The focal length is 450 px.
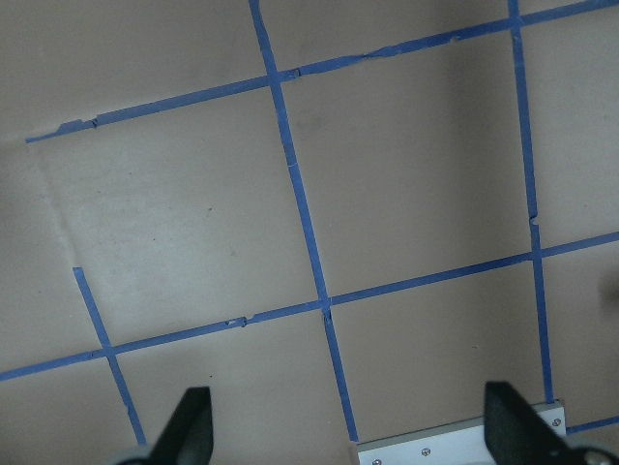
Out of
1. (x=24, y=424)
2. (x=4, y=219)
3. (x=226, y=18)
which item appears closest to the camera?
(x=226, y=18)

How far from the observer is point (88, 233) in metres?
0.461

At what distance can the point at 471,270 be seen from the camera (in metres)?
0.492

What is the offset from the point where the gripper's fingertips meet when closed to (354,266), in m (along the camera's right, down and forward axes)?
(0.032, -0.019, 0.325)

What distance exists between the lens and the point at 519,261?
49.2 cm

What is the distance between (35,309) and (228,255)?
0.217 m

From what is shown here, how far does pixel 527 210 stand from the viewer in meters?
0.477

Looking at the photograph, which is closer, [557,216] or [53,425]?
[557,216]

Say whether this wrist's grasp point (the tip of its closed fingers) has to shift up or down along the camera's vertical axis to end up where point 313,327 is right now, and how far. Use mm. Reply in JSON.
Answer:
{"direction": "down", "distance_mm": 50}

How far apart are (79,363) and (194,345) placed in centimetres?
13.0

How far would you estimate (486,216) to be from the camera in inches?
18.77

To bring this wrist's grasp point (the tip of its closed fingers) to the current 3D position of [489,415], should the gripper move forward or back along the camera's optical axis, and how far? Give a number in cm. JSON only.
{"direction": "back", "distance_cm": 1.8}

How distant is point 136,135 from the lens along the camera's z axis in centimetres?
43.8

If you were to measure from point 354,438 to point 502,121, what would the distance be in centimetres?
39.9

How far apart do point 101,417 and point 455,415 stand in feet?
1.373

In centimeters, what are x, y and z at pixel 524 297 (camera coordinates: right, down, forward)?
(23.6, 7.7, 50.4)

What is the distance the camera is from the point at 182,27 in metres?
0.415

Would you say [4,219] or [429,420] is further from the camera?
[429,420]

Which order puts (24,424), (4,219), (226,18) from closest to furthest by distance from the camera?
(226,18) < (4,219) < (24,424)

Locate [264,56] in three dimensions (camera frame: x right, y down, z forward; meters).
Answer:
(-0.048, -0.164, 0.425)

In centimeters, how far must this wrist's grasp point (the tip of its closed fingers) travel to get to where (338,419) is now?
41.1

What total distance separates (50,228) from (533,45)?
515mm

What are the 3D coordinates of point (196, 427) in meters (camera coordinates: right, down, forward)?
(-0.034, 0.057, 0.128)

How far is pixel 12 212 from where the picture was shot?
1.479ft

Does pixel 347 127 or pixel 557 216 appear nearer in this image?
pixel 347 127

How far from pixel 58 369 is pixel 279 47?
1.384 ft

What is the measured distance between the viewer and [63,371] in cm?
50.0
